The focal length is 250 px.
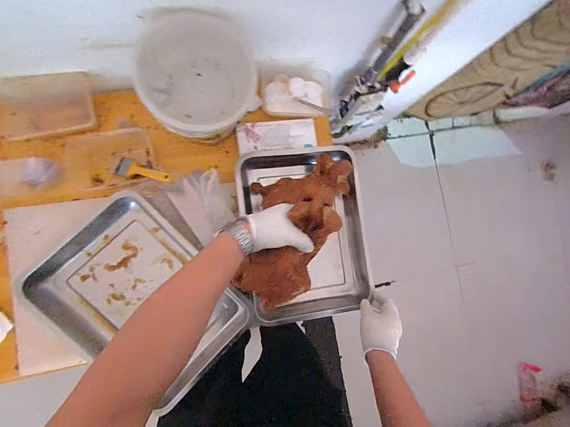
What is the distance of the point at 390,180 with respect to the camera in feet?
5.172

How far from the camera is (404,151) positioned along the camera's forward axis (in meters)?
1.615

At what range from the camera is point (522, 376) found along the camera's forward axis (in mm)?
1573

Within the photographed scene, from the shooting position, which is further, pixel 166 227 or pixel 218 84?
pixel 166 227

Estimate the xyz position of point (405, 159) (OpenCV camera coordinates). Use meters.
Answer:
(0.774, -0.351, 1.635)

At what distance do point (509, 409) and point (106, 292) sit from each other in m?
1.882

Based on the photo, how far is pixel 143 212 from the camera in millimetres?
560

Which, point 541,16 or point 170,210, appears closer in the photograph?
point 170,210

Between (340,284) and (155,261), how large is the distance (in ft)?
1.450

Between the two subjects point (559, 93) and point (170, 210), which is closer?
point (170, 210)

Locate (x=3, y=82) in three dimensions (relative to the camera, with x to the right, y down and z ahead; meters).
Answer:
(-0.549, -0.255, 0.494)

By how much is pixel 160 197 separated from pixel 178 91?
21.8 centimetres

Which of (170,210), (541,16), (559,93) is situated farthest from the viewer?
(559,93)

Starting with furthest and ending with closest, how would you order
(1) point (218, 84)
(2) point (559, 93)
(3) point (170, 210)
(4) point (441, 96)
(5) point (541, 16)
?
(2) point (559, 93) > (4) point (441, 96) > (5) point (541, 16) > (3) point (170, 210) > (1) point (218, 84)

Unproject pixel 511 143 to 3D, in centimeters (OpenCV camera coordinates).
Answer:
(163.4, -50.3, 182.6)

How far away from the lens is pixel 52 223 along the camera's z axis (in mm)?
552

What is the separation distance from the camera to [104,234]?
0.549 metres

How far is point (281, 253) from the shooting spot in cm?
42.1

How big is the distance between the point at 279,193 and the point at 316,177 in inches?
3.74

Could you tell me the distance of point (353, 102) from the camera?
2.392ft

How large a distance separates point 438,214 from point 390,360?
136.2cm

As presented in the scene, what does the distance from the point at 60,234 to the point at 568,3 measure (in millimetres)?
1288

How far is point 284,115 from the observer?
625 millimetres
